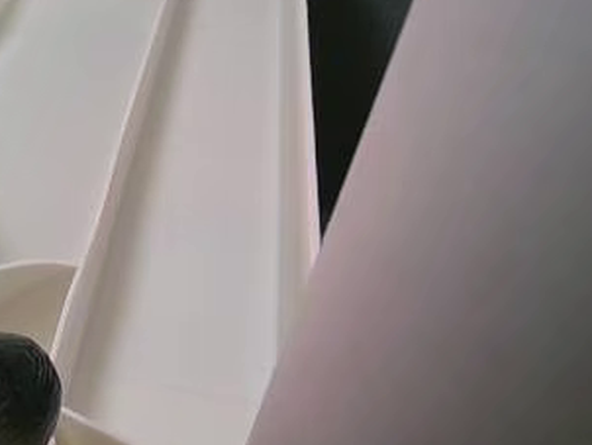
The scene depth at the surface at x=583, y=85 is 43 mm.
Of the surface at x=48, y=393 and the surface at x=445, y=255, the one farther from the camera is the surface at x=48, y=393.
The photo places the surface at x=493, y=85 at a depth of 44 mm.
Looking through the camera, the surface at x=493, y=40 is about 44 mm away.
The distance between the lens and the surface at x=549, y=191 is 45 mm.
